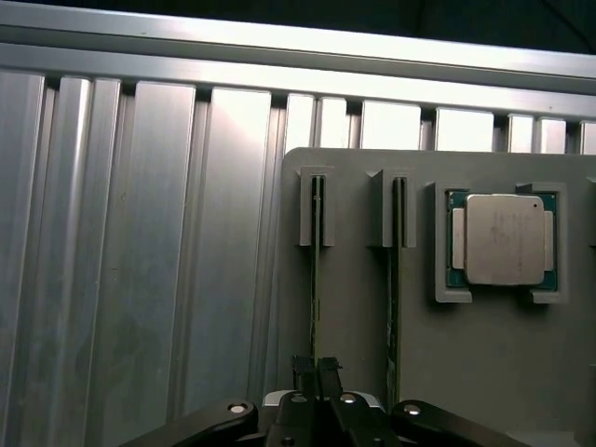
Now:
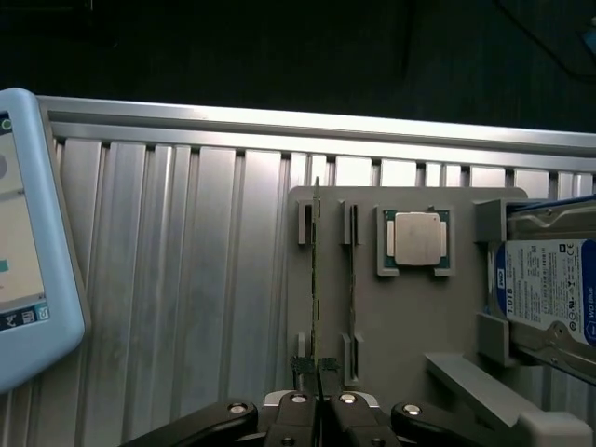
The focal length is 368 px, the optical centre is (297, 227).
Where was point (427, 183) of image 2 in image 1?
[512, 148]
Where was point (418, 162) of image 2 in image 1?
[497, 113]
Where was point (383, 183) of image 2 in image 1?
[439, 147]
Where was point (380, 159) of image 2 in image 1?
[435, 108]
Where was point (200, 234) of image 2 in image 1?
[134, 224]
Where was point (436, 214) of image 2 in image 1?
[537, 198]
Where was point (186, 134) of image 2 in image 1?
[113, 60]
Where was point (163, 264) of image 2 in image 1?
[69, 275]
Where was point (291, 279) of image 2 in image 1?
[286, 305]
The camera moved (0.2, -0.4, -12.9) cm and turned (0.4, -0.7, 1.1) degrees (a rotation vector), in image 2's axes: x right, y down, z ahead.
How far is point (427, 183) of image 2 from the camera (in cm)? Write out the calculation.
In image 1: (512, 148)
Lens distortion: small
Corrected for the turn = (512, 148) rotated by (-0.4, 0.7, -1.1) degrees = (516, 146)
Disparity in x = 516 - 427 = 89 px
Pixels from centre = 516 - 297 = 219 px
Depth = (focal length * move right - pixels from centre * move ahead) / disparity = (368 * 0.2 - 219 * (-12.9)) / 89 = (73.6 - (-2825.1)) / 89 = 2898.7 / 89 = 32.6 cm
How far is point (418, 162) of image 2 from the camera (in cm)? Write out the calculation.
In image 1: (497, 113)
Lens distortion: small
Corrected for the turn = (497, 113) rotated by (-0.4, 0.7, -1.1) degrees = (500, 111)
Disparity in x = 500 - 418 = 82 px
Pixels from centre = 500 - 297 = 203 px
Depth = (focal length * move right - pixels from centre * move ahead) / disparity = (368 * 0.2 - 203 * (-12.9)) / 82 = (73.6 - (-2618.7)) / 82 = 2692.3 / 82 = 32.8 cm
